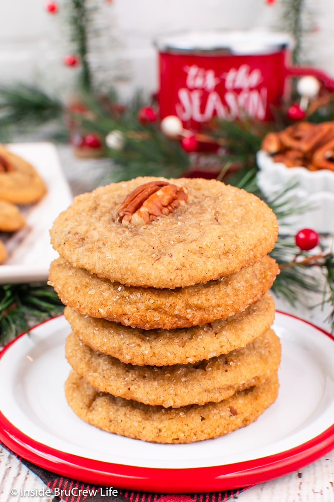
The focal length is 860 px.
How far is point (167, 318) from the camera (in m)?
0.265
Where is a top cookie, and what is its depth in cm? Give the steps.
Pixel: (165, 231)
Endpoints: (52, 235), (277, 229)
Apparent size = √((277 - 52)² + (235 - 229)²) = 225 px
Real size ≈ 7.2 cm
Depth = focal length · real size / apparent size = 860 · 7.2 / 225 = 27.5 cm
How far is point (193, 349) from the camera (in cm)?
27.0
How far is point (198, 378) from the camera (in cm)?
27.8
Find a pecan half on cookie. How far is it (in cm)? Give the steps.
Pixel: (150, 202)
Endpoints: (116, 216), (186, 188)
Apparent size = √((186 - 116)² + (216 - 188)²) = 75 px
Real size ≈ 2.6 cm
Depth = focal length · real size / apparent size = 860 · 2.6 / 75 = 29.8 cm
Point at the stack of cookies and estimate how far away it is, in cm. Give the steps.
Pixel: (168, 308)
Endpoints: (153, 178), (183, 441)
Apparent size = √((183 - 153)² + (441 - 178)²) = 265 px
Real size ≈ 8.6 cm
Depth = focal length · real size / apparent size = 860 · 8.6 / 265 = 27.9 cm
